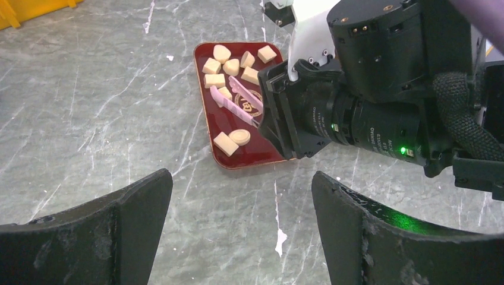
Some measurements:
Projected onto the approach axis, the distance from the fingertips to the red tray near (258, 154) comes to 6.8 inches.
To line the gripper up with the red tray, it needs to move 0.6 inches to the right.
